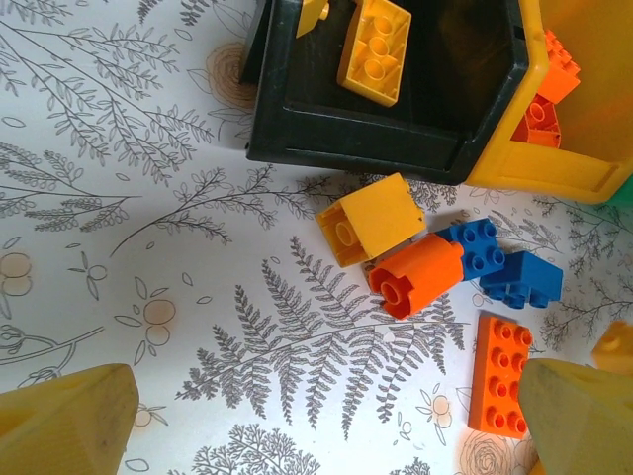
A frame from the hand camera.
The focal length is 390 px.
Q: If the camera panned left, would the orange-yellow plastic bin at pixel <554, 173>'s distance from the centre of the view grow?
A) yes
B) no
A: A
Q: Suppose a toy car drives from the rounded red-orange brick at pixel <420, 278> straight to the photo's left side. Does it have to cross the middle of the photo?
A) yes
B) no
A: A
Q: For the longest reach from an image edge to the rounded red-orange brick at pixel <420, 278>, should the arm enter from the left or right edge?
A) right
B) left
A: B
